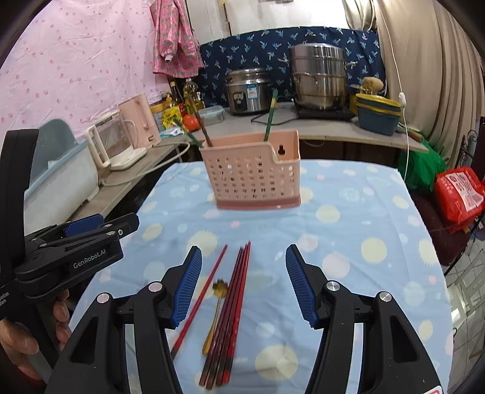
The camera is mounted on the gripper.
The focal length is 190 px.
Input: In a per-half count of items, which half's total, right or left, does the blue dotted cloth at 356,225 not add to?
Output: Left.
Input: To approach the blue dotted cloth at 356,225, should a gripper at the image's centre head left or right in the picture?
Output: Right.
